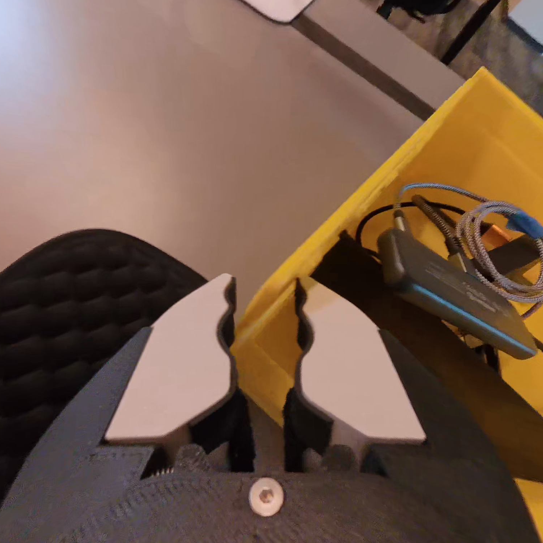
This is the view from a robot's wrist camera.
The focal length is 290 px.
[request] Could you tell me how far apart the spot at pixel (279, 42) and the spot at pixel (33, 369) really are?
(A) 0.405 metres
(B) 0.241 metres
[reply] (A)
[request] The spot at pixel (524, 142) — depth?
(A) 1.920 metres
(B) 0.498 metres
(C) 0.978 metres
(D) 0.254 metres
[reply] (D)
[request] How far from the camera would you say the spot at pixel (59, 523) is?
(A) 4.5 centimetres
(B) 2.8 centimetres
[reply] (A)
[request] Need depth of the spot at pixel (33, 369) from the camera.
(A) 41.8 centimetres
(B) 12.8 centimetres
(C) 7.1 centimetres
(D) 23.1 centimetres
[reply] (B)
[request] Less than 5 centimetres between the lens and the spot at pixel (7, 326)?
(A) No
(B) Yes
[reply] (A)
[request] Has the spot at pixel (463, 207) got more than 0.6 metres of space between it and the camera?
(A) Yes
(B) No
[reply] (B)
